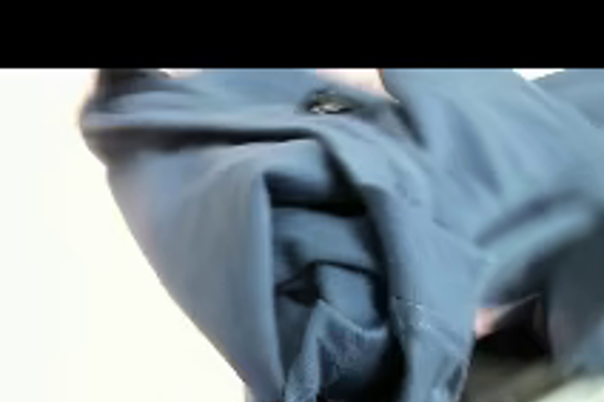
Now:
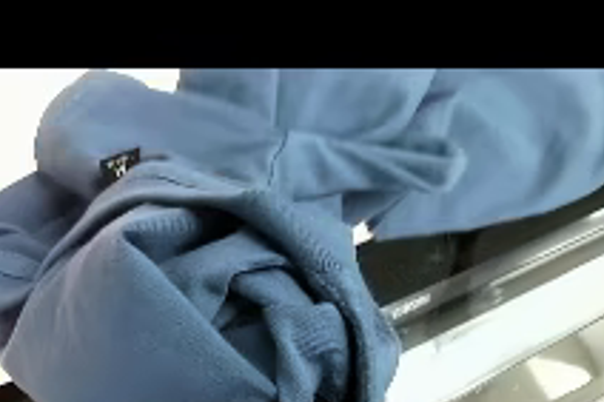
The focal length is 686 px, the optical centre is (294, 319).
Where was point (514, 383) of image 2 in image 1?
out of view
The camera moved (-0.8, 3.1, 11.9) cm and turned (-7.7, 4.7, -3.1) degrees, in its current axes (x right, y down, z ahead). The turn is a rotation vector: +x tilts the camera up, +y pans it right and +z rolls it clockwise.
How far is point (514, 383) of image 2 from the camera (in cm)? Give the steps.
Same point in image 1: out of view, so can't triangulate
Estimated depth: about 42.6 cm
